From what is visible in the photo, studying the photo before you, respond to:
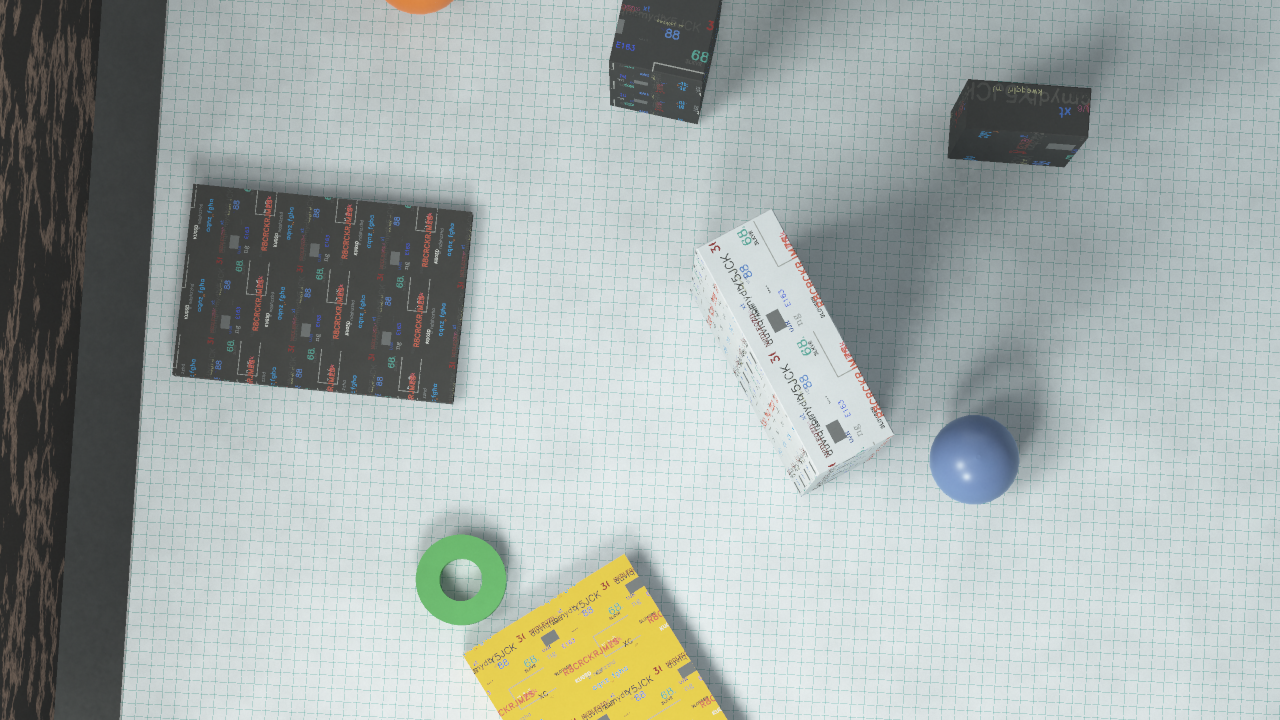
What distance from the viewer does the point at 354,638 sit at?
309.6 cm

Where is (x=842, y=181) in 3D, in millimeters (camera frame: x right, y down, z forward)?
(153, -135, 3126)

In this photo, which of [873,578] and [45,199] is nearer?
[873,578]

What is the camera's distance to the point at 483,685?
120.96 inches

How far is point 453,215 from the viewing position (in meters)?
3.10

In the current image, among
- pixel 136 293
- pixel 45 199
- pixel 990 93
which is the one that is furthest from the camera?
pixel 136 293

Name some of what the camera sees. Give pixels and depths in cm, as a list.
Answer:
- box [1019, 123]: 296.4 cm

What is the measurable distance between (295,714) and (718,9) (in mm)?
624

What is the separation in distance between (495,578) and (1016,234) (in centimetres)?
47.1

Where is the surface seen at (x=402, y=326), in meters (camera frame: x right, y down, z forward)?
(-0.178, -0.025, 3.098)

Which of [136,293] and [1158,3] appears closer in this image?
[1158,3]

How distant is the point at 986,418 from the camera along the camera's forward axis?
3.06 metres

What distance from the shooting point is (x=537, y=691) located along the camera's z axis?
3.07m

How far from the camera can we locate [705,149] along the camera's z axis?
10.261ft

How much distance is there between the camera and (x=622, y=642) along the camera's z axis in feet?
10.09

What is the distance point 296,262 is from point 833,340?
486mm

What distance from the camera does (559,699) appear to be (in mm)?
3072

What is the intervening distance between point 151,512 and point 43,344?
1.860ft
